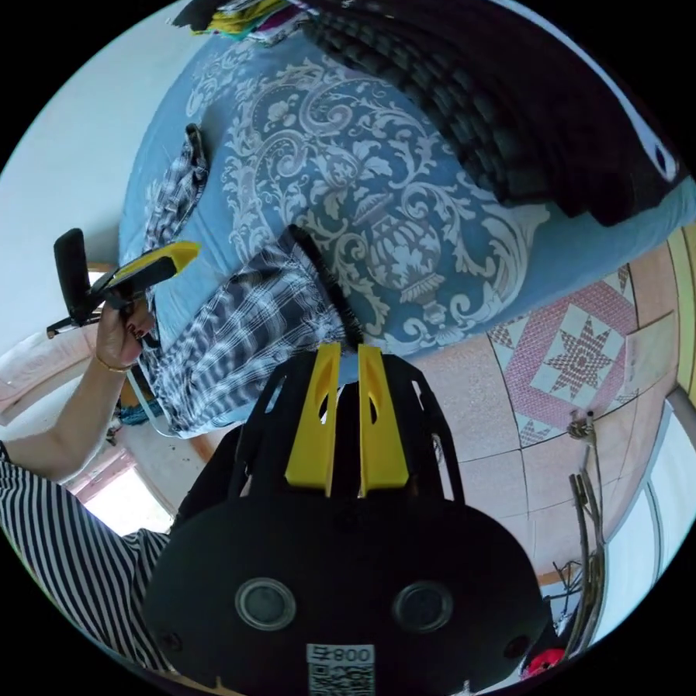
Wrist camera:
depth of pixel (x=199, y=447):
2.17 m
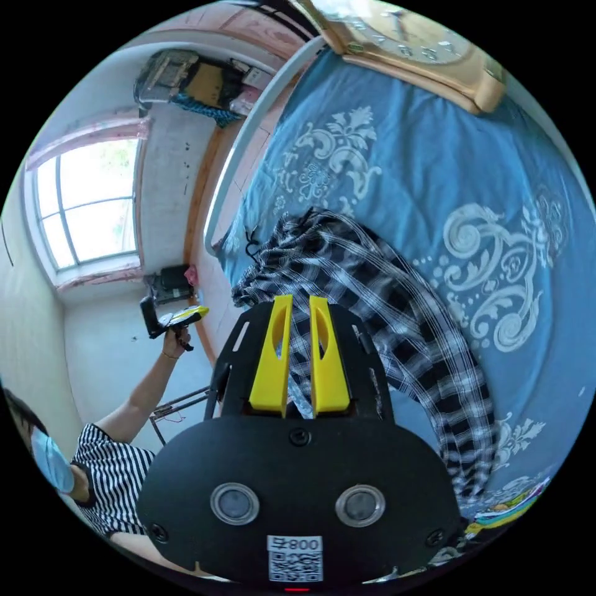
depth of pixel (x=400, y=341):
0.24 m
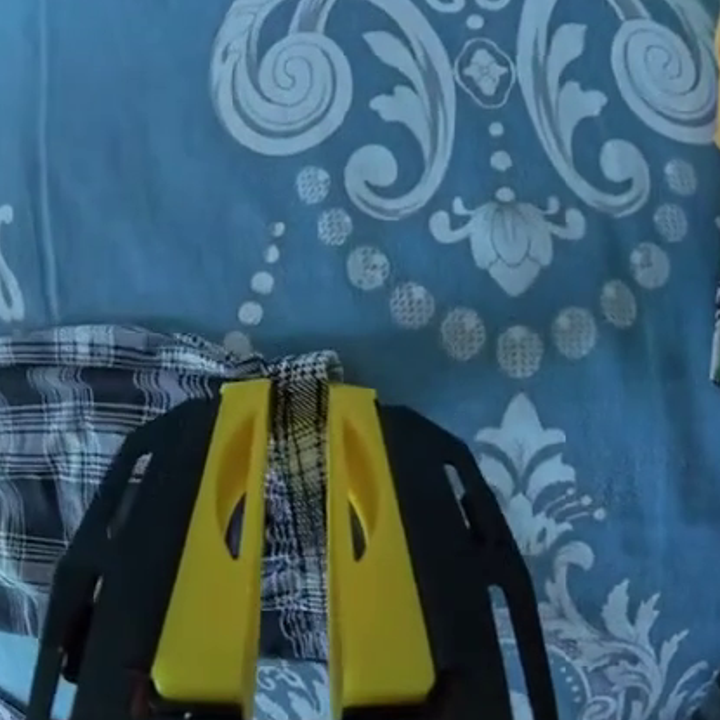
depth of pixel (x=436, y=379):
0.18 m
